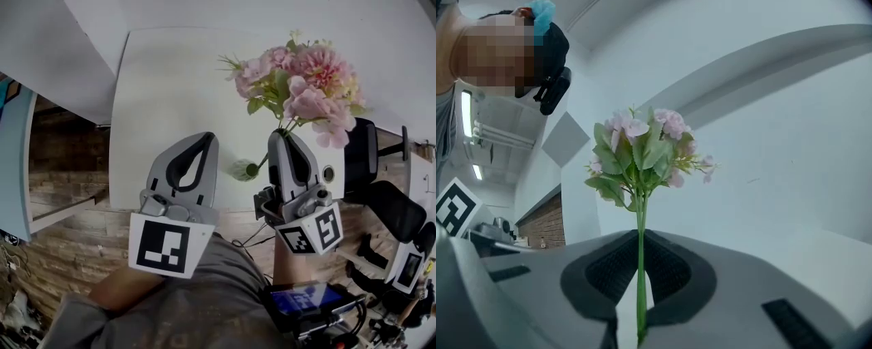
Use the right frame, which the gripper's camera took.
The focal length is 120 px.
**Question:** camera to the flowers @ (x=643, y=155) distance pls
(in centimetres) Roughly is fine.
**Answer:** 12 centimetres or so.

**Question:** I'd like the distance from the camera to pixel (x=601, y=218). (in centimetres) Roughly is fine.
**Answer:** Approximately 49 centimetres.

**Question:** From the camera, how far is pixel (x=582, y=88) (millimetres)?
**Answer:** That's 696 millimetres.

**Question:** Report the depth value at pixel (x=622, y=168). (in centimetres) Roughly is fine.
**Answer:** Roughly 12 centimetres from the viewpoint.

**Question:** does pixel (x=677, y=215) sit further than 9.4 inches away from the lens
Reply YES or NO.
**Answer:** YES

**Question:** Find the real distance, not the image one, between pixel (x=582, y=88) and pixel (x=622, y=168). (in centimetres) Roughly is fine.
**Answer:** About 96 centimetres.

